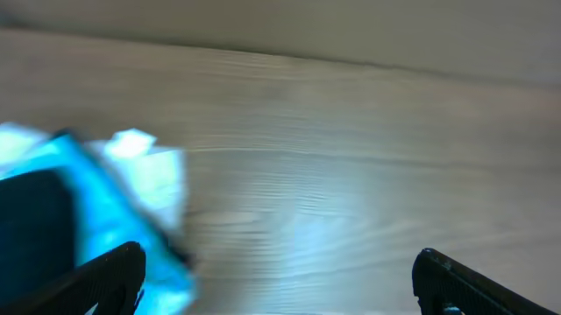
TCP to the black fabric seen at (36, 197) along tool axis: 15.5 centimetres
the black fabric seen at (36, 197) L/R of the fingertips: Left
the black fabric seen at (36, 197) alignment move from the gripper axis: 23.5 centimetres to the left, 8.1 centimetres down
